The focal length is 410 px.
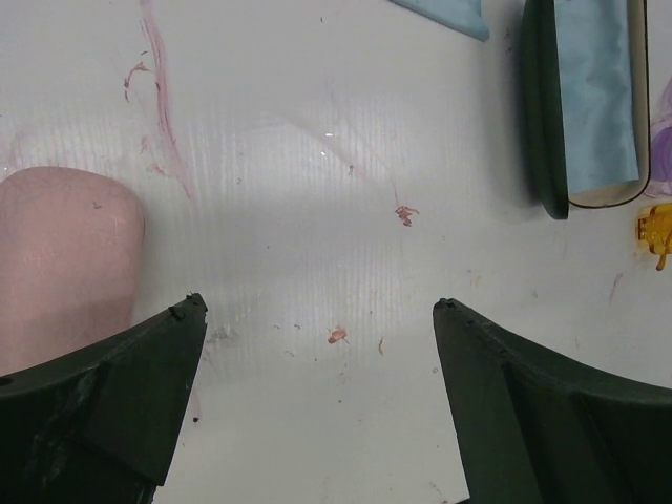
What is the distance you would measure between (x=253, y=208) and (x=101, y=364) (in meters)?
0.16

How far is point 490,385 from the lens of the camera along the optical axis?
3.84 inches

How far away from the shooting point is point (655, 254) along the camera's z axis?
363 millimetres

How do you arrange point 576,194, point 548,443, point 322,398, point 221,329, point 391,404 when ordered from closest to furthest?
point 548,443
point 221,329
point 322,398
point 391,404
point 576,194

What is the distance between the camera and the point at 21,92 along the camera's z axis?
193 millimetres

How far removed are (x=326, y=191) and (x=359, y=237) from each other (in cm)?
3.7

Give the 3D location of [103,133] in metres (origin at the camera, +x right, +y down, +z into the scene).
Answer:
(-0.120, -0.063, 0.207)

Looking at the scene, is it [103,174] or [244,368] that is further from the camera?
[244,368]

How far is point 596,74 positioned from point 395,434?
30.2 cm

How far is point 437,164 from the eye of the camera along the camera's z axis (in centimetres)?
28.4

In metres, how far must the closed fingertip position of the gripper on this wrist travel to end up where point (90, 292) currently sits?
0.11

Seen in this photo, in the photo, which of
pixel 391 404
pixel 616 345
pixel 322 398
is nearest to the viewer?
pixel 322 398

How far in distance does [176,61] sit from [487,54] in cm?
20.9

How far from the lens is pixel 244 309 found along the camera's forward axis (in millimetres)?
245

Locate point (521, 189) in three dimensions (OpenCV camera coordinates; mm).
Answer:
(141, -52, 315)

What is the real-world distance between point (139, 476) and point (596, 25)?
1.221ft

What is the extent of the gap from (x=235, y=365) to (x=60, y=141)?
15.1 centimetres

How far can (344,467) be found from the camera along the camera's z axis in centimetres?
28.3

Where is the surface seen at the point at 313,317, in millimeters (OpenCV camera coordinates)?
(-16, 38, 262)

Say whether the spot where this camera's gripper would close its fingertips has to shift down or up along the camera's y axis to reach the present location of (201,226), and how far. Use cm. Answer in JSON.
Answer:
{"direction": "up", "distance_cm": 3.6}

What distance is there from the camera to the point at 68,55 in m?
0.20

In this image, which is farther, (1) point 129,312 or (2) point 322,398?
(2) point 322,398

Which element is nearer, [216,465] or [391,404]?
[216,465]

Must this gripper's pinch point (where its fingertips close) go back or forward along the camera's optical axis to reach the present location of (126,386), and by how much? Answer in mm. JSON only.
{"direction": "back", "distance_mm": 56}

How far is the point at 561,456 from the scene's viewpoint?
0.07 meters

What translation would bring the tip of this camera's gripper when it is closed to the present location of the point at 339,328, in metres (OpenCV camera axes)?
(0.007, 0.028, 0.121)

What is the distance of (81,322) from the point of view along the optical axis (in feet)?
0.59
